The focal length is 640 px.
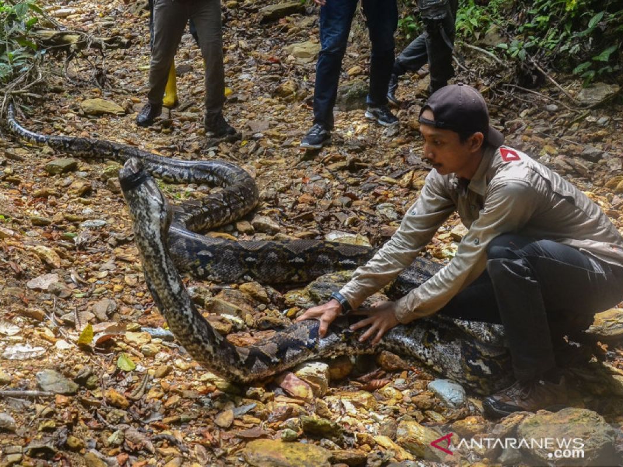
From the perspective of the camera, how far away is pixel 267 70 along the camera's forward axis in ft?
39.0

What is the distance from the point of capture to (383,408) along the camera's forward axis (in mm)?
4101

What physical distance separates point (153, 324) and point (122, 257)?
135cm

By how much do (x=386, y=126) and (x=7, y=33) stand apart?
6.60 metres

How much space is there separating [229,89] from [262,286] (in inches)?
249

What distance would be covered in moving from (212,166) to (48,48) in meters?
6.33

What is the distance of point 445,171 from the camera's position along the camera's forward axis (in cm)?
379

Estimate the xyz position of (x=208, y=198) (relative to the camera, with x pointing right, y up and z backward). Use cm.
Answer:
(-114, 39, -713)

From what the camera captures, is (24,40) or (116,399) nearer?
(116,399)

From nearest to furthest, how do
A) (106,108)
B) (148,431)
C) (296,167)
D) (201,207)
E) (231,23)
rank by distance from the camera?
1. (148,431)
2. (201,207)
3. (296,167)
4. (106,108)
5. (231,23)

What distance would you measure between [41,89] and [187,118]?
2819 mm

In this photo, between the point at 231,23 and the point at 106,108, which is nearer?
the point at 106,108

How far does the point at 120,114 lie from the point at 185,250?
544 cm

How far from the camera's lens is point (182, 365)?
4278 millimetres

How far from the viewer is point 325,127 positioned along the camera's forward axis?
8608 mm

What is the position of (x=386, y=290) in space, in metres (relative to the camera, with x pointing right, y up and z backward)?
(0.66, -0.50, -5.61)

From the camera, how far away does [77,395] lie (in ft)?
12.2

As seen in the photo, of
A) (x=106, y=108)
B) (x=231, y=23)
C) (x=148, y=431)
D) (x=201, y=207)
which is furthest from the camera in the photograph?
(x=231, y=23)

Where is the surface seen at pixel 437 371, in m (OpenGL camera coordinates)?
(0.88, -0.97, -4.47)

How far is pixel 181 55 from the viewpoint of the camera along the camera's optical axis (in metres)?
13.3

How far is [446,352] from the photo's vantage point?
4.43 m

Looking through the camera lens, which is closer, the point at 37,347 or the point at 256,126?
the point at 37,347

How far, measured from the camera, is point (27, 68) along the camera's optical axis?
10608mm
